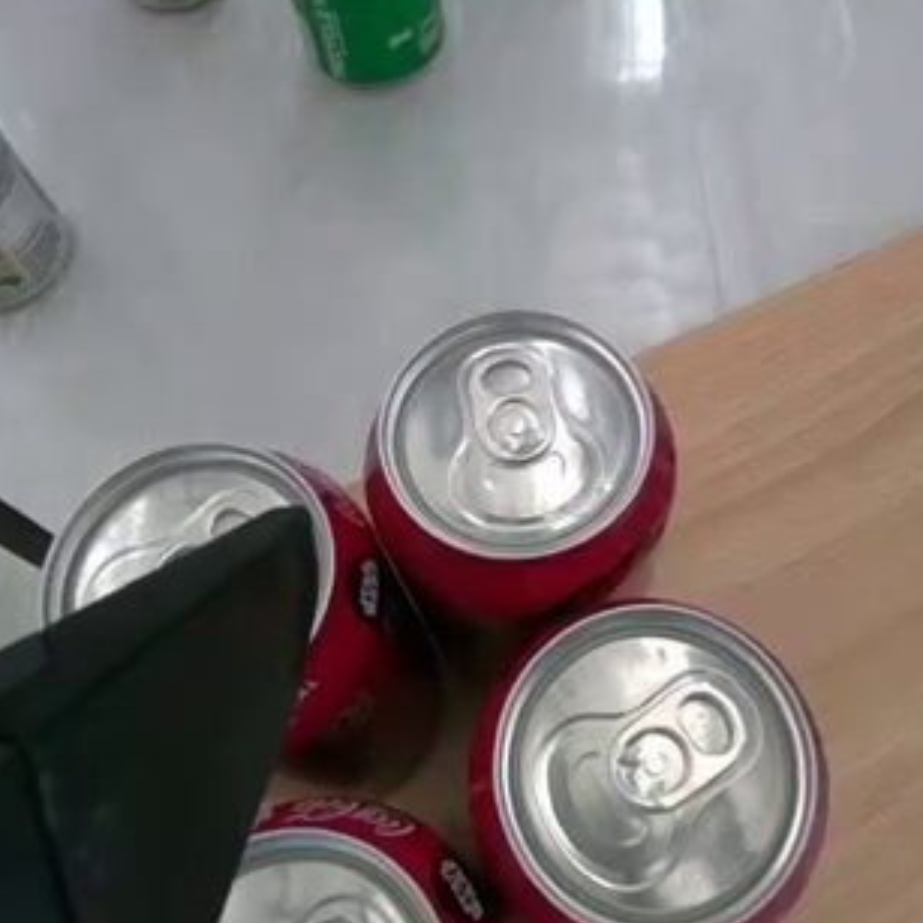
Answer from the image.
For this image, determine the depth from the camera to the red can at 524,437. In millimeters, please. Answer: 191 millimeters from the camera.
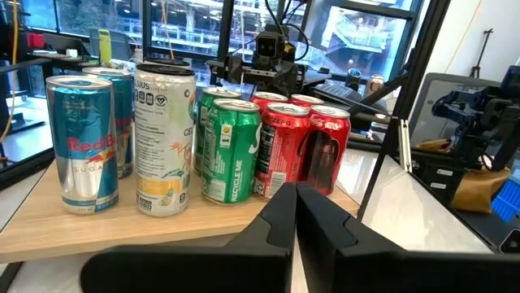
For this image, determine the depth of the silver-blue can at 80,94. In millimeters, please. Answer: 225 millimeters from the camera.
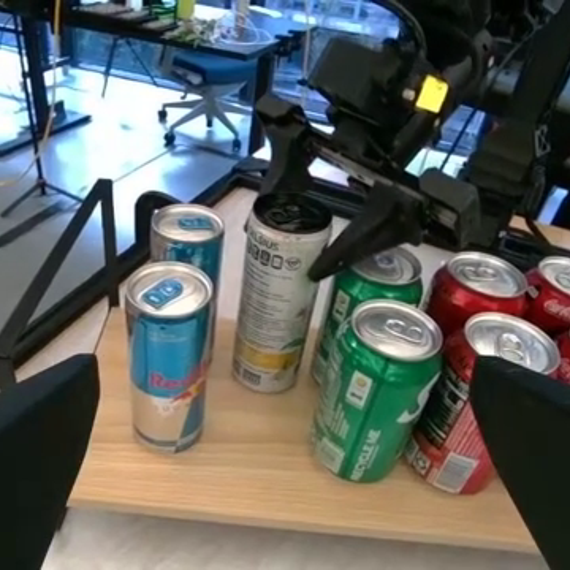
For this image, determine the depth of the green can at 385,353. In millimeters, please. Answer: 291 millimeters from the camera.
